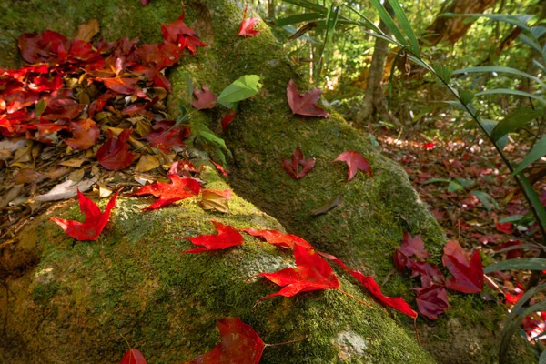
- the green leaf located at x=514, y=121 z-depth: 51.7 centimetres
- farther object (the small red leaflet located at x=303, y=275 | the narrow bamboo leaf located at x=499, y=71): the narrow bamboo leaf
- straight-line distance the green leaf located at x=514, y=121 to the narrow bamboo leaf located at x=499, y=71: 7.8 centimetres
